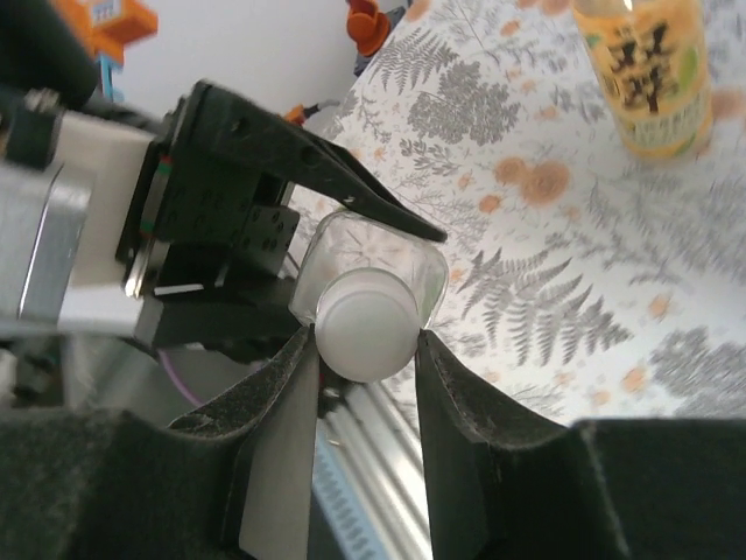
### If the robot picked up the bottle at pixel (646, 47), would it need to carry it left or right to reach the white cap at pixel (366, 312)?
left

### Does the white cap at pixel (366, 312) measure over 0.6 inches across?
yes

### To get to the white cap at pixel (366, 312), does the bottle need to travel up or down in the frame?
down

